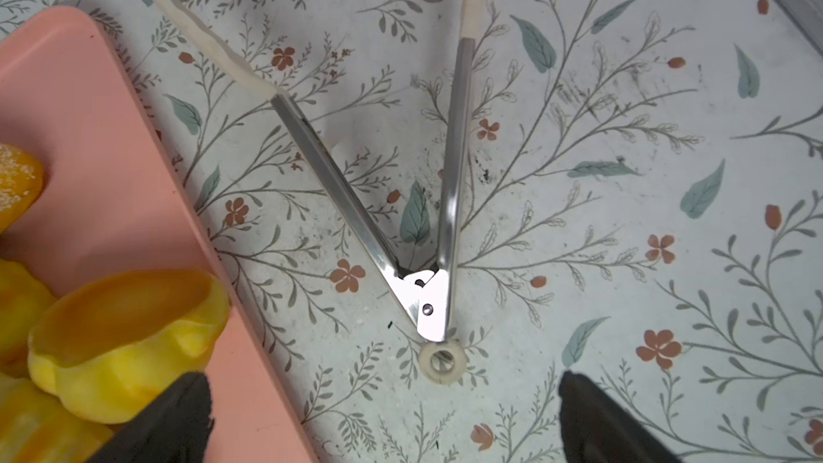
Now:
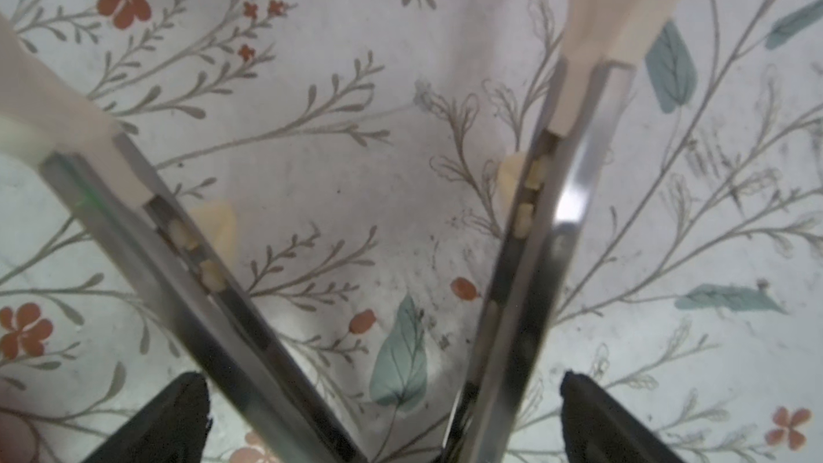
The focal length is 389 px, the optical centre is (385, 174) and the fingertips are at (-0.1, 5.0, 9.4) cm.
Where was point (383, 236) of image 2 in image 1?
[401, 151]
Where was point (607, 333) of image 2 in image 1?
[529, 194]
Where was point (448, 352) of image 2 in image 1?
[440, 210]
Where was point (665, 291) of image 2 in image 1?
[560, 167]
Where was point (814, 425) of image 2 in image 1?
[678, 246]
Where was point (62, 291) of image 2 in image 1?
[253, 190]
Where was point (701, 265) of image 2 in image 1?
[579, 150]
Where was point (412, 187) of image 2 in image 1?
[412, 125]
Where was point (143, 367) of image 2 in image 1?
[288, 226]
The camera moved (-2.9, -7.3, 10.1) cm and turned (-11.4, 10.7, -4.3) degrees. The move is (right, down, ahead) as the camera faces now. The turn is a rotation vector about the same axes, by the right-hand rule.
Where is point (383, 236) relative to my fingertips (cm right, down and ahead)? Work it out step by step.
Match in image 1: (401, 151)
Lens distortion: small
With the camera's turn undone = (401, 151) rotated by (11.4, -10.7, 4.3) degrees = (332, 69)
Disparity in y = 69 - 236 = -167 px
Pixels from centre = 69 - 174 = -105 px
Depth = (focal length * move down - pixels from centre * move ahead) / disparity = (389 * (-7.3) - (-105) * 10.1) / (-167) = (-2839.7 - (-1060.5)) / (-167) = -1779.2 / (-167) = 10.7 cm
Right of the camera = (x - centre x) * depth / focal length = (383 - 385) * 10.7 / 389 = -0.1 cm
Down from the camera = (y - centre y) * depth / focal length = (236 - 174) * 10.7 / 389 = 1.7 cm
From the fingertips = (right, down, depth) - fingertips = (-0.1, 1.7, 10.7) - (-0.1, 5.0, 9.4) = (0.0, -3.3, 1.3) cm
Between the fingers? no
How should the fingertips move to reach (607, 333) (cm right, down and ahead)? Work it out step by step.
Match in image 1: (529, 194)
Lens distortion: small
With the camera's turn undone = (529, 194) rotated by (11.4, -10.7, 4.3) degrees = (453, 125)
Disparity in y = 125 - 333 = -208 px
Pixels from centre = 125 - 174 = -49 px
Depth = (focal length * move down - pixels from centre * move ahead) / disparity = (389 * (-7.3) - (-49) * 10.1) / (-208) = (-2839.7 - (-494.9)) / (-208) = -2344.8 / (-208) = 11.3 cm
Right of the camera ~ 6.5 cm
Down from the camera ~ 4.3 cm
From the fingertips = (right, down, depth) - fingertips = (6.5, 4.3, 11.3) - (-0.1, 5.0, 9.4) = (6.6, -0.7, 1.9) cm
Between the fingers? no
